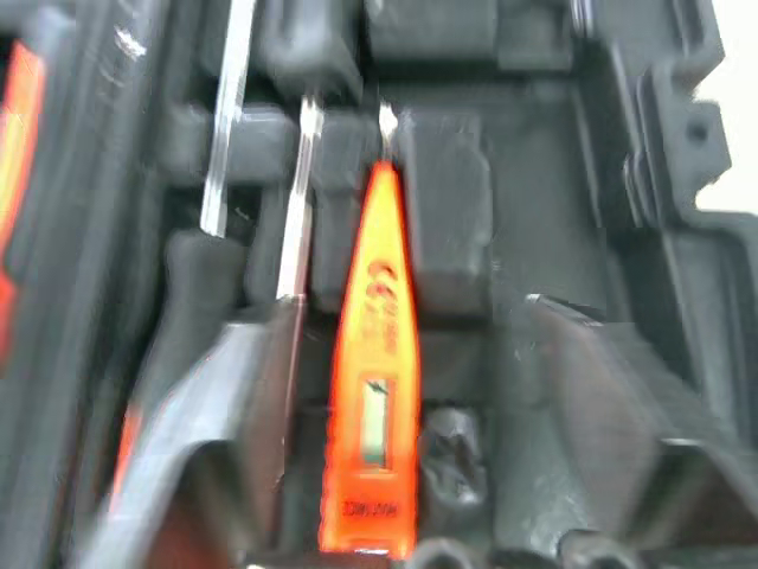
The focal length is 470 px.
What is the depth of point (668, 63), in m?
0.10
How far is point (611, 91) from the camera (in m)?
0.11
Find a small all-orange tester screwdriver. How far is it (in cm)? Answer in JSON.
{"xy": [370, 474], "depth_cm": 8.2}
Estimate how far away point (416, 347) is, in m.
0.09
